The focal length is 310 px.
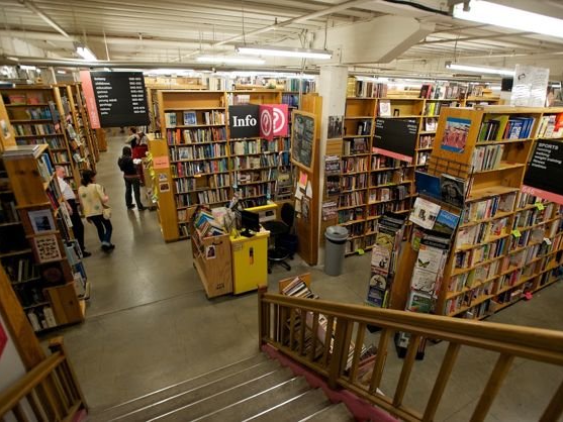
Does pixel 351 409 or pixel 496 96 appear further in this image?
pixel 496 96

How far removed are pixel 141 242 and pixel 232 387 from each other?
15.8ft

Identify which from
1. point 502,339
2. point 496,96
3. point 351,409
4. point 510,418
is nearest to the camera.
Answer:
point 502,339

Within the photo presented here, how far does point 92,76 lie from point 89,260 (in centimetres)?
352

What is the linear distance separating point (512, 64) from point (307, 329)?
465 inches

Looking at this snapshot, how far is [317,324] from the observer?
274cm

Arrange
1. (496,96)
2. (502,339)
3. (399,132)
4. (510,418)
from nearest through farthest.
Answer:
(502,339) < (510,418) < (399,132) < (496,96)

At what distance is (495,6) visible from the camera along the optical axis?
80.3 inches

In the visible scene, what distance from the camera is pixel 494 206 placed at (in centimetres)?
423

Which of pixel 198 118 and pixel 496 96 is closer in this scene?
pixel 198 118

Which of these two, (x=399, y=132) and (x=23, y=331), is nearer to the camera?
(x=23, y=331)

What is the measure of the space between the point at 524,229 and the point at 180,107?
21.9 feet

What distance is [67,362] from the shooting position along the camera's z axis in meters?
2.49

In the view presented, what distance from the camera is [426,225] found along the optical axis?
3.63 meters

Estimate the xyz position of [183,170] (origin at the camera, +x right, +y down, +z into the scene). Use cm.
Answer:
(-219, -91, 699)

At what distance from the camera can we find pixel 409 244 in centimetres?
395

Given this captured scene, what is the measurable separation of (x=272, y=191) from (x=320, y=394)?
5.84 metres

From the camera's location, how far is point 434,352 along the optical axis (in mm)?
4186

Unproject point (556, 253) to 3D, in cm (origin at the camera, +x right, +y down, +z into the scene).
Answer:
(506, 79, 571)

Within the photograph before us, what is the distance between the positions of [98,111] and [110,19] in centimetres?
235

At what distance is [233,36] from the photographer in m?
7.02

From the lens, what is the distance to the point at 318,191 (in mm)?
5694

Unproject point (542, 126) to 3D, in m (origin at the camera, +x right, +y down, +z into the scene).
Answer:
(3.48, -1.13, 4.14)
